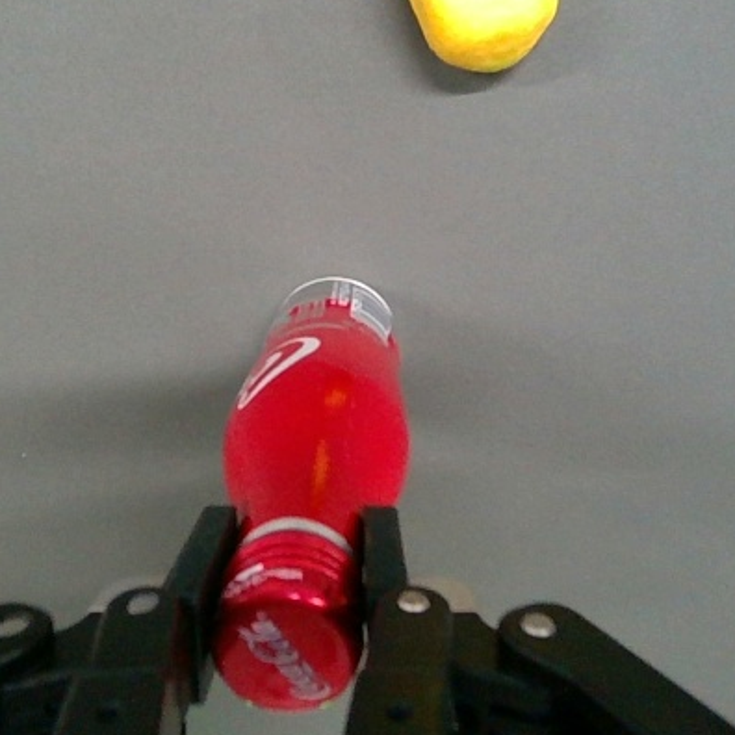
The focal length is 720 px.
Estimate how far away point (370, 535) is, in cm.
13.6
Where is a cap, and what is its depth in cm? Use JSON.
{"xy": [288, 626], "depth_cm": 11.8}
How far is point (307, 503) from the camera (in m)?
0.14
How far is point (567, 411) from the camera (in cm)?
30.7
